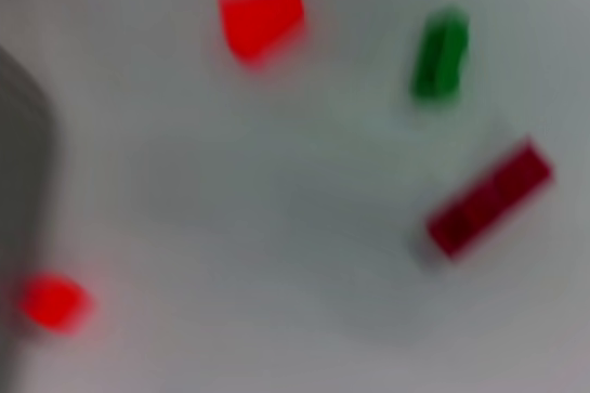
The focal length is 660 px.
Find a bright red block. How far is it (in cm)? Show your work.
Position in the image: (261, 17)
Edge pixels: (222, 29), (304, 15)
Size in pixels = √((304 - 222)² + (29 - 15)²) = 83 px
Real size ≈ 3.2 cm
Depth = focal length × real size / size in pixels = 660 × 3.2 / 83 = 25.4 cm
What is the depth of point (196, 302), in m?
0.237
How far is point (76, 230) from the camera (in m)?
0.246
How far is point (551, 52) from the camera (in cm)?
25.0
